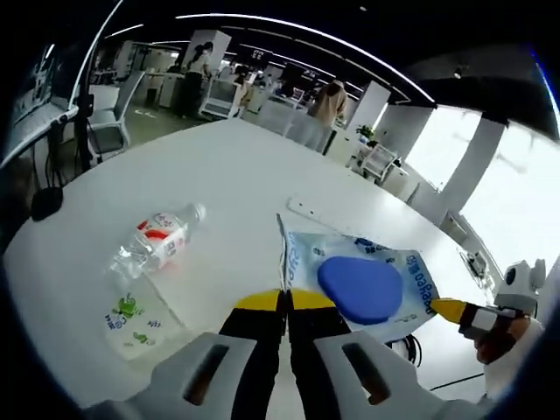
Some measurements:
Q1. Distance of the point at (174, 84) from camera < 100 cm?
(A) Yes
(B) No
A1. (B)

